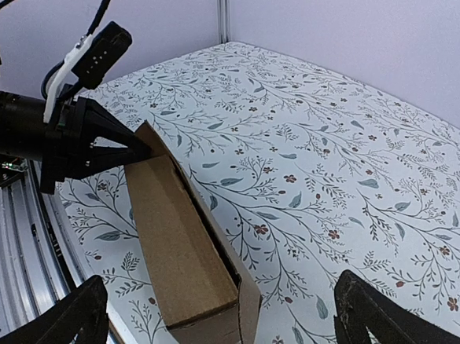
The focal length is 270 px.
1. which way to nudge the arm for the floral table cover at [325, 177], left or right
Reply in plain English.
Right, judging by the image.
2. For alignment with the box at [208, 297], how much vertical motion in the tool frame does the gripper need? Reply in plain English.
5.0 cm down in the wrist view.
3. How much lateral travel brings the tool tip in line with the box? Reply in plain English.
Around 0.6 cm left.
4. Approach-axis distance from fingertips to the box, please. Reply in plain English.
3.1 cm in the pointing direction.
5. By how much should the gripper move forward to bring its tips level with the floral table cover? Reply in plain English.
25.3 cm.
